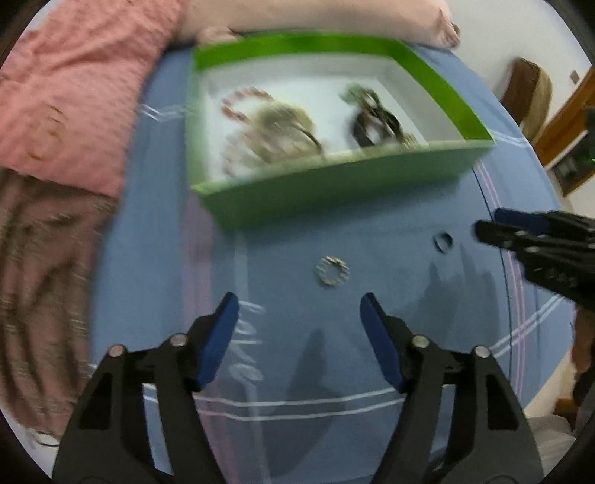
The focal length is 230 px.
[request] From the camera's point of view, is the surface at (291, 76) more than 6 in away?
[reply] Yes.
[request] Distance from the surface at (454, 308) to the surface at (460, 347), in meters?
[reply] Approx. 0.041 m.
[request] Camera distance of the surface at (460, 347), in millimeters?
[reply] Approx. 158 mm.
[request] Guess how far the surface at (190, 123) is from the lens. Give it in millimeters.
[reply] Approx. 127 mm.
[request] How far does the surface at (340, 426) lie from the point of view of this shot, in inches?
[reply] Approx. 5.3 in.
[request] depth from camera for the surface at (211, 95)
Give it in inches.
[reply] Approx. 9.3 in.
